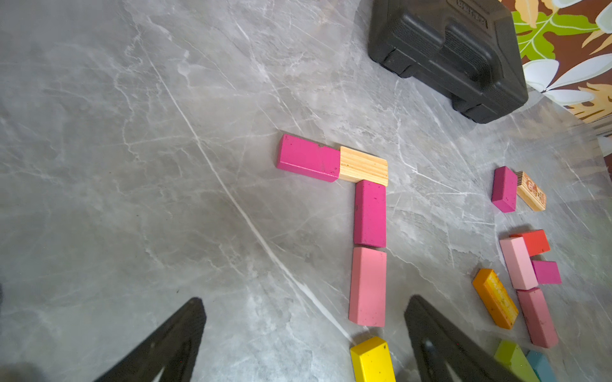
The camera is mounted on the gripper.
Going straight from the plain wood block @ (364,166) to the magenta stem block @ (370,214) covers 4.7 centimetres.
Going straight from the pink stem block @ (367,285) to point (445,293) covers 11.7 centimetres.
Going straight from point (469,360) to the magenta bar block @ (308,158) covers 16.4 centimetres.
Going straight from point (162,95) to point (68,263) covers 13.0 centimetres.
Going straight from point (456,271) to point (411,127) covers 17.6 centimetres.
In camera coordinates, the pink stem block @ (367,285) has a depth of 19.2 centimetres.
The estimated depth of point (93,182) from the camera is 15.0 centimetres.
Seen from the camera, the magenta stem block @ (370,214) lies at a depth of 21.3 centimetres.
